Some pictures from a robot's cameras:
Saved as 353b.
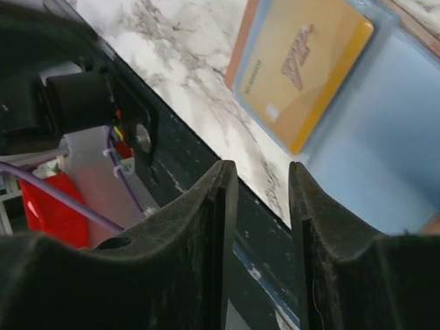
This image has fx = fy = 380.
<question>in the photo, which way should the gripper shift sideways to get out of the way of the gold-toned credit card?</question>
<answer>left</answer>
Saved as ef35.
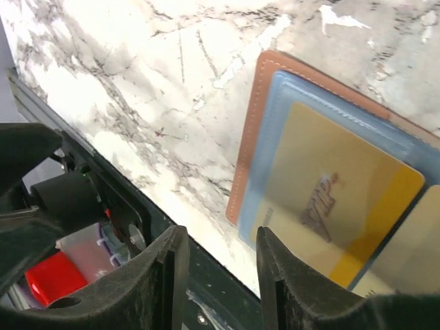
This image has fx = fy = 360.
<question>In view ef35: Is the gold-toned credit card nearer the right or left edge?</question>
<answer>right</answer>
